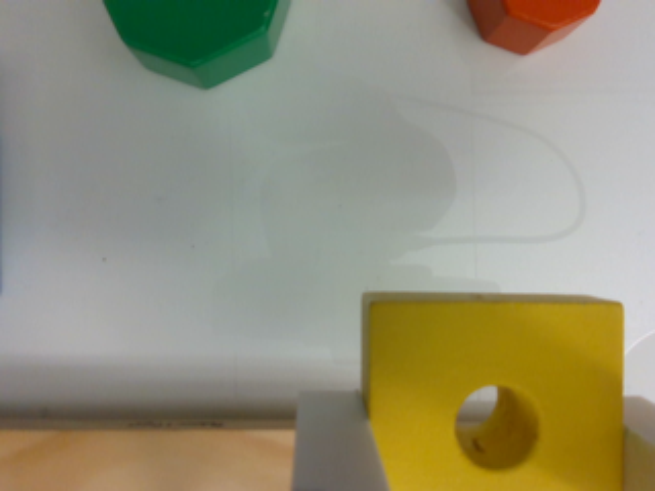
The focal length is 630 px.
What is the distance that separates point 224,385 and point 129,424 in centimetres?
3.5

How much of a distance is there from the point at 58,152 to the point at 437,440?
0.586 feet

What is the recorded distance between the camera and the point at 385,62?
23.4 centimetres

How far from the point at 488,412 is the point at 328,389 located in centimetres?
6.0

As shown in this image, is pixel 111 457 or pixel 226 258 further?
pixel 226 258

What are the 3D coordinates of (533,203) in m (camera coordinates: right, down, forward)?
(0.076, -0.015, 0.236)

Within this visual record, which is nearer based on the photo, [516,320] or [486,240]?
[516,320]

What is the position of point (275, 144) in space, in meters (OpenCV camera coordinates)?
(-0.020, -0.037, 0.233)

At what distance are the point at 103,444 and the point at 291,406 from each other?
0.216 ft

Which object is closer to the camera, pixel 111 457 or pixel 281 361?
pixel 111 457

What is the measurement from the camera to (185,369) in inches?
9.16

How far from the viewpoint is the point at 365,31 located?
0.233m

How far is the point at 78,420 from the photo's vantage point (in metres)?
0.227

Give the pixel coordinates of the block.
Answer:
[492,393]

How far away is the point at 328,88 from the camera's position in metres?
0.233

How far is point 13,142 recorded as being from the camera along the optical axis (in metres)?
0.230

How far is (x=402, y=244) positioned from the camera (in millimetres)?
235

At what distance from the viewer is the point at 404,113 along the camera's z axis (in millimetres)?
234
